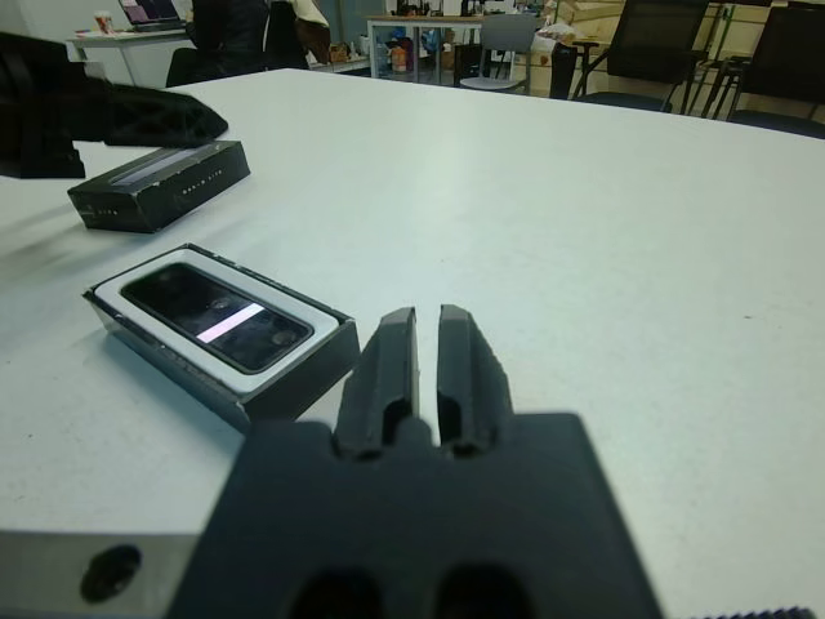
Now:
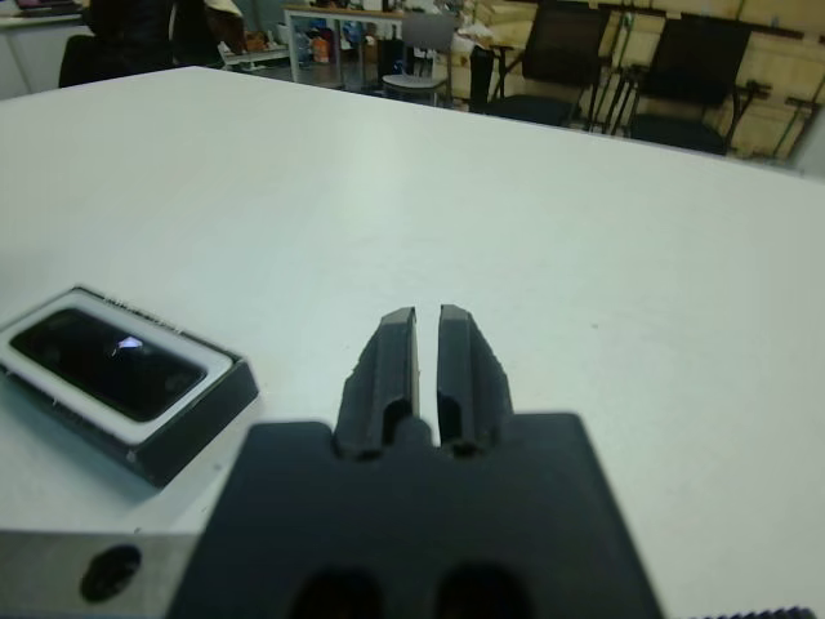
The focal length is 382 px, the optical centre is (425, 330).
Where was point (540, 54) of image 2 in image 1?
[627, 50]
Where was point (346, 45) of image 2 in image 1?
[423, 53]
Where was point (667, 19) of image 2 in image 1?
[772, 8]
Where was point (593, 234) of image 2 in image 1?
[725, 213]
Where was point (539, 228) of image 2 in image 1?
[659, 207]
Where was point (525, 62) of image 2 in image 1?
[610, 58]
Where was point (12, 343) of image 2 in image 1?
[122, 291]
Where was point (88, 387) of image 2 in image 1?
[196, 336]
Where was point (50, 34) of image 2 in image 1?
[158, 47]
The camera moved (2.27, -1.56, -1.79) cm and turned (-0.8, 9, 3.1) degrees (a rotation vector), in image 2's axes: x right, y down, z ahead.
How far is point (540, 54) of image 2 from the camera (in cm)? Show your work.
In image 1: (627, 50)
Lens distortion: small
Corrected for the turn = (627, 50) rotated by (0.8, -9, -3.1) degrees = (543, 51)
Disparity in x = 543 - 540 = 3 px, too small to triangulate
Depth ≈ 224.5 cm
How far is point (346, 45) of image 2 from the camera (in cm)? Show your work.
In image 1: (423, 53)
Lens distortion: small
Corrected for the turn = (423, 53) rotated by (0.8, -9, -3.1) degrees = (346, 42)
Disparity in y = 42 - 45 = -3 px, too small to triangulate
Depth ≈ 422.2 cm
